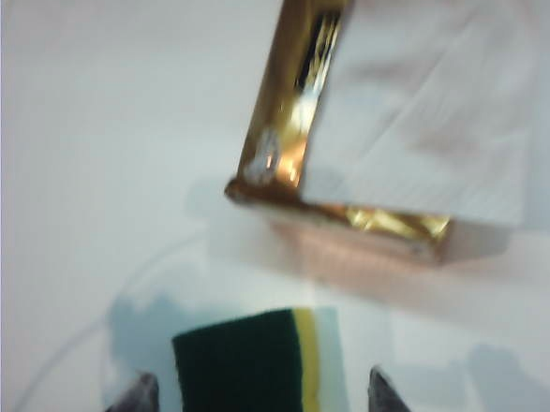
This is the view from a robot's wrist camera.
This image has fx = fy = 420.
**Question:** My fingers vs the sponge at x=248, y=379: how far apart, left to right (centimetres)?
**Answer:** Roughly 2.0 centimetres to the left.

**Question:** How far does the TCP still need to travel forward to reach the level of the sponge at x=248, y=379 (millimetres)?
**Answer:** Estimated 69 millimetres.

